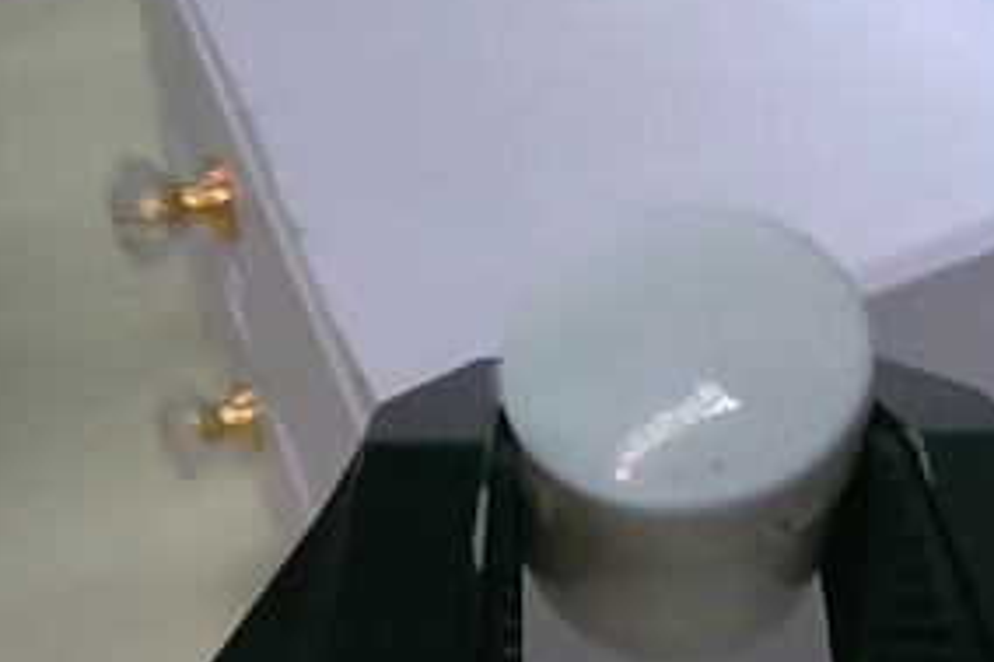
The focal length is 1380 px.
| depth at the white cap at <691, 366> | 8.4 cm |
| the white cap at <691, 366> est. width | 2.1 cm |
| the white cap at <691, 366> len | 3.0 cm |
